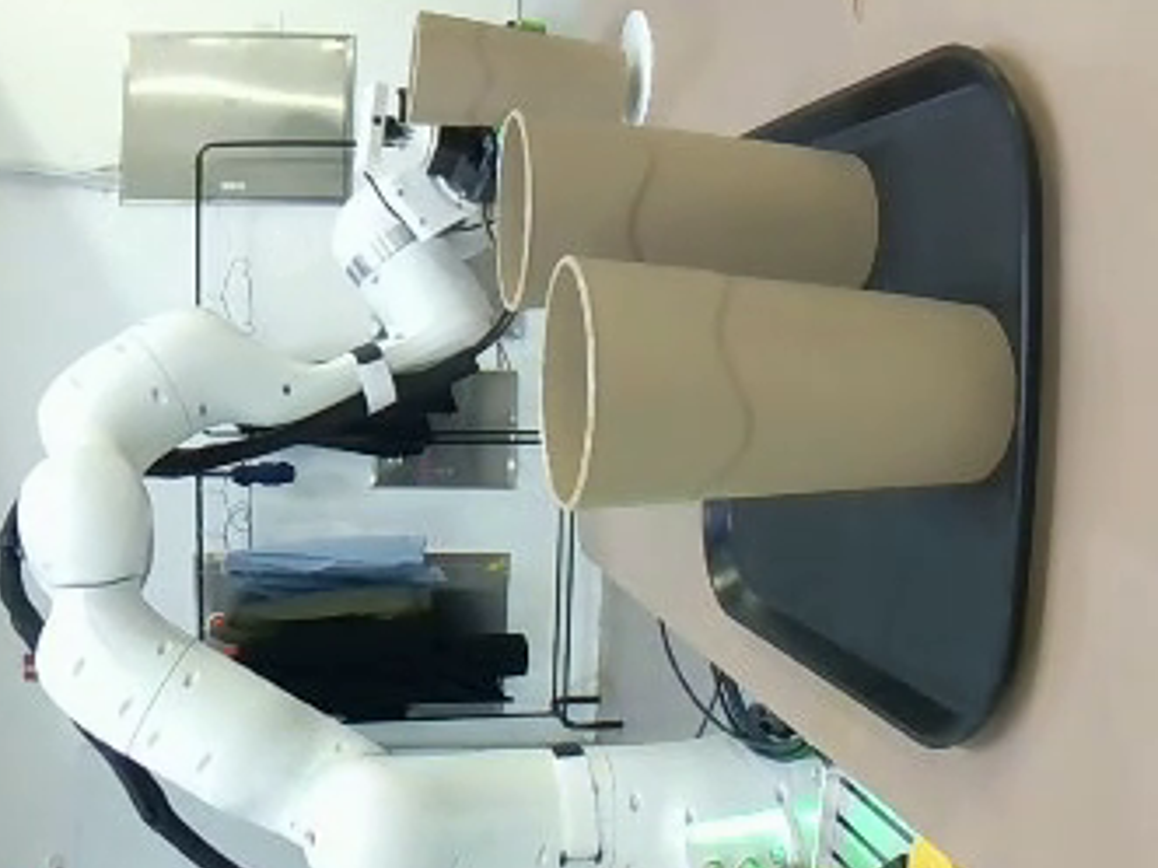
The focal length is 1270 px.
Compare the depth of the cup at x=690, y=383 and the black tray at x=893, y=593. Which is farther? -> The black tray.
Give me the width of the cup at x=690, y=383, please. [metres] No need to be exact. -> It's about 0.07 m across.
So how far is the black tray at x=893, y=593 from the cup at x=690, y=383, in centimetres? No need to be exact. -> About 18 cm.
